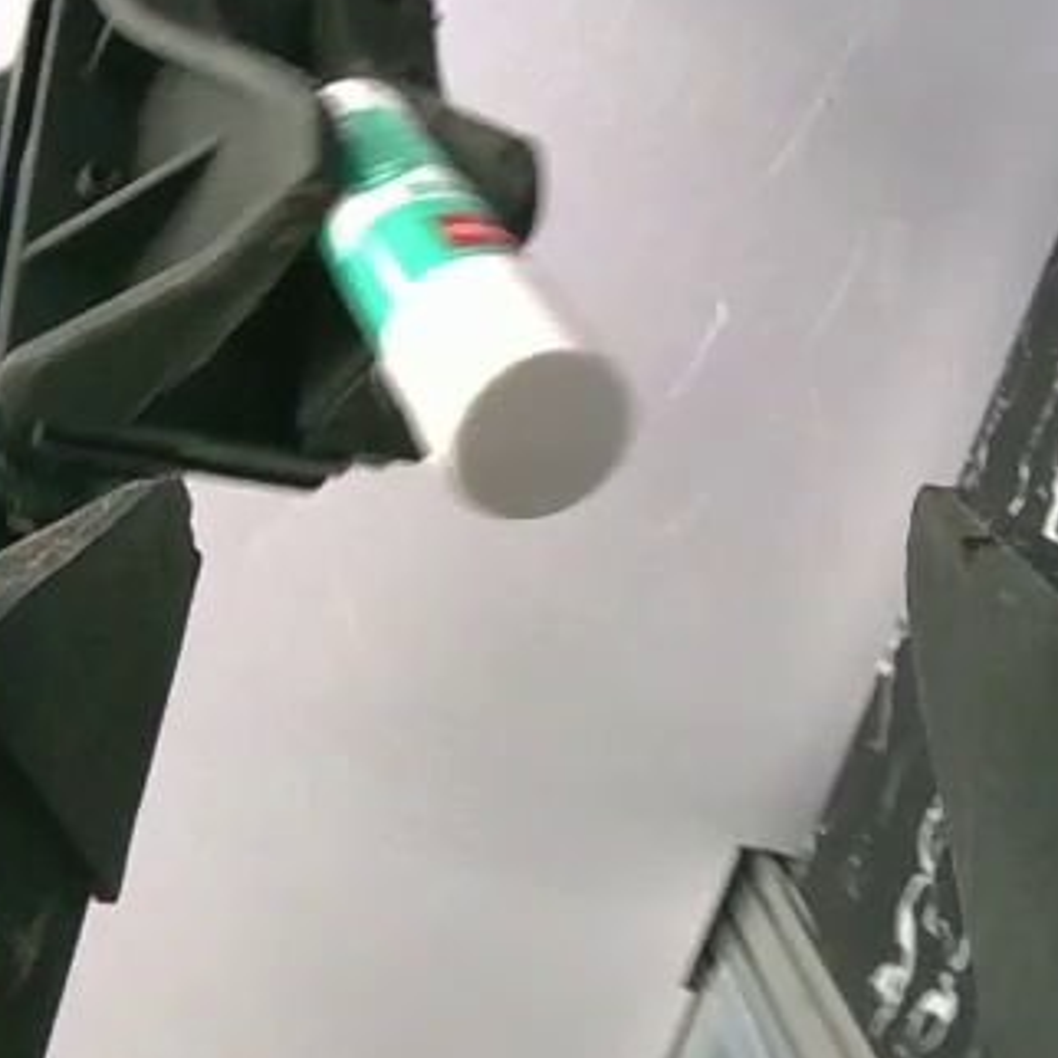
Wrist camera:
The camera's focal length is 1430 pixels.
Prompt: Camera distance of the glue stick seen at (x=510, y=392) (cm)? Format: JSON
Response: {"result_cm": 13.2}

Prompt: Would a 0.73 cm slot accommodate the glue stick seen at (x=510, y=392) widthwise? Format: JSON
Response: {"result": false}

